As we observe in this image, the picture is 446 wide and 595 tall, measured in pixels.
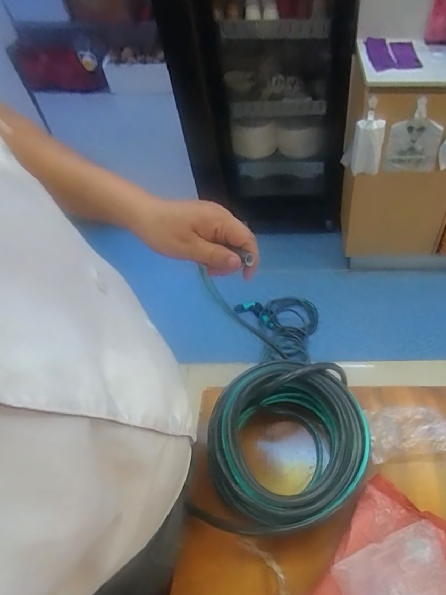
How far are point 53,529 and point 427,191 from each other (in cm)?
177.7

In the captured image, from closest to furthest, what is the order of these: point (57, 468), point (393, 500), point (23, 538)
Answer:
1. point (23, 538)
2. point (57, 468)
3. point (393, 500)

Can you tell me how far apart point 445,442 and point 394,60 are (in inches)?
58.71

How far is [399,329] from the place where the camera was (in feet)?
5.80

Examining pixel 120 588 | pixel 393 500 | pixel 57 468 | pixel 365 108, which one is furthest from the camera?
pixel 365 108

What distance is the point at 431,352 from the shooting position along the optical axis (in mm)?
1668

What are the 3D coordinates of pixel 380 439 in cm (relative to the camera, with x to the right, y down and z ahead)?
(30.1, 27.0, 65.4)

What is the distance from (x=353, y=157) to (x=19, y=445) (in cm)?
159.1

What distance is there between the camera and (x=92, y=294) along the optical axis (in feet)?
1.05

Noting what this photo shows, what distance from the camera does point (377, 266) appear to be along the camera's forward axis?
1.94m

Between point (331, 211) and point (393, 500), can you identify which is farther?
point (331, 211)

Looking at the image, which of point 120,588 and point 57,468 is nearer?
point 57,468

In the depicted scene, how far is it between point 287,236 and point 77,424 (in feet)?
6.24

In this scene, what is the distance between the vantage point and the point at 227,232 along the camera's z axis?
43.3cm

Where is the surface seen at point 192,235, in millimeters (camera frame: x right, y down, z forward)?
(-24, -62, 440)

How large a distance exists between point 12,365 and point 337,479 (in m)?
0.51

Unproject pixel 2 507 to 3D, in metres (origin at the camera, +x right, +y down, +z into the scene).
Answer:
(-0.103, 0.105, 0.204)

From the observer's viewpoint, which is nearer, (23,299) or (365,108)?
(23,299)

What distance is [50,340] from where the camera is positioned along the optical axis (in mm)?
259

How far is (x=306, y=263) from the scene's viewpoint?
2.01 metres

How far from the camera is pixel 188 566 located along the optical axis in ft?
1.96

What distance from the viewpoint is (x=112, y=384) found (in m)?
0.31

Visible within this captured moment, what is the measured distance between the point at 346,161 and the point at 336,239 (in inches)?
20.29
